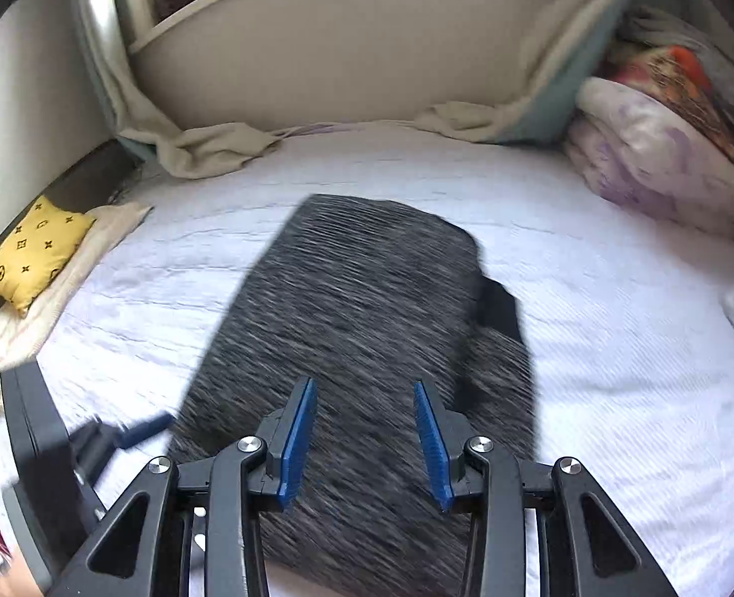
### How far does the point at column 244, row 110 lie from the point of view of this shot?
714 mm

### Which sits closer to the camera, the point at column 362, row 217 or the point at column 514, row 137, in this frame?
the point at column 362, row 217

### Give me the range from the camera to the point at column 138, row 450.
222 mm

### Tell me which of the point at column 120, row 282 and the point at column 590, row 362 sits nearer to the lens.
the point at column 590, row 362

### The point at column 267, row 343 is how far from the point at column 362, row 217?
144 mm

